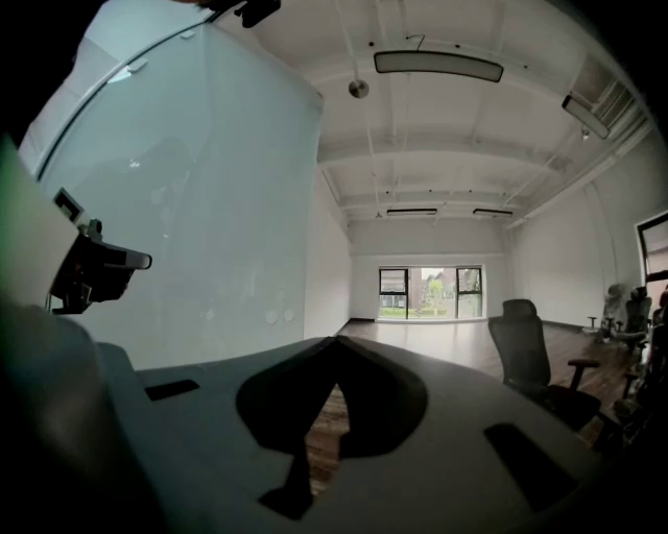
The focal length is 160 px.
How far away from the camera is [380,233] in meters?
4.79

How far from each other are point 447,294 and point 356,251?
311.5 cm

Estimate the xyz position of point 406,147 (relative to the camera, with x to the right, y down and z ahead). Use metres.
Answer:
(1.309, -2.132, 2.339)

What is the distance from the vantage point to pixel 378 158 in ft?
8.51

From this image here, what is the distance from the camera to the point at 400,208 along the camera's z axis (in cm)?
398.7

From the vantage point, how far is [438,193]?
3.39m

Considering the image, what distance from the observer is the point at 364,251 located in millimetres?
4890

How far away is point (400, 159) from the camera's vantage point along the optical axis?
2.74 m

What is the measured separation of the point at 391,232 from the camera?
4675mm

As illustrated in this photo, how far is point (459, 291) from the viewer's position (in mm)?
4006

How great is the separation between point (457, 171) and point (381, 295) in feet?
12.91

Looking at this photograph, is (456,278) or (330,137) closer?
(330,137)

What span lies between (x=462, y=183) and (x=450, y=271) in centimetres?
252.8

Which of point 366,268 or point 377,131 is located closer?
point 377,131

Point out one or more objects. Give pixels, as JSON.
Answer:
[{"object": "office chair", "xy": [526, 350]}]

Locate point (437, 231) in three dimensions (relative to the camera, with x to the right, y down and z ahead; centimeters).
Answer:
(307.5, -99.8, 416.3)

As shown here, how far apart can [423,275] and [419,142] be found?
356.8 centimetres
